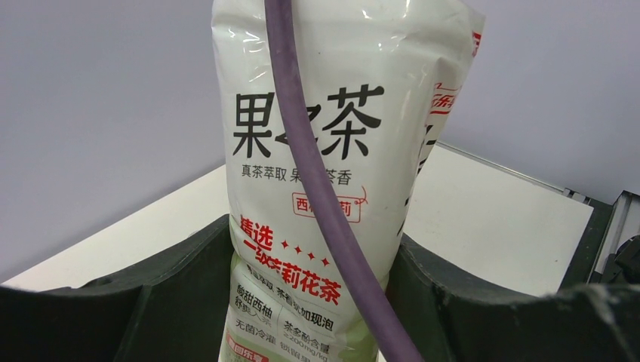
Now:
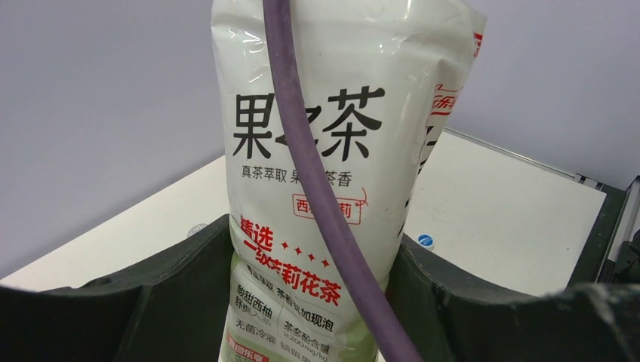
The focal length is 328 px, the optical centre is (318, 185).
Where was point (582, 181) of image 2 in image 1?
[570, 195]
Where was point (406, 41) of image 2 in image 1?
moved
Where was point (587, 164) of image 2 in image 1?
[576, 180]
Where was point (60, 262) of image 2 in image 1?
[56, 269]
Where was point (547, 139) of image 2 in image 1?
[537, 154]
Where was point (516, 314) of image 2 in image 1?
on the gripper
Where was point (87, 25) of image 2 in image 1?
[95, 38]
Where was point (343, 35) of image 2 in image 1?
moved
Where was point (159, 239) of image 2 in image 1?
[157, 247]
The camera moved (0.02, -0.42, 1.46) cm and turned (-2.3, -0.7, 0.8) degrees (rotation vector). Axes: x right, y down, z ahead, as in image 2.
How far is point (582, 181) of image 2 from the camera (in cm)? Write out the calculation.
Same point in image 1: (570, 195)
Lens distortion: small
Corrected for the turn = (570, 195) rotated by (2.3, 0.7, -0.8) degrees = (576, 178)
Shift in x = 576 - 582 = -6 px, too small to triangulate
Depth ≈ 69.3 cm
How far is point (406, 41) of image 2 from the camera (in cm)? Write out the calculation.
Same point in image 1: it moved, so can't triangulate
Depth ≈ 7.6 cm
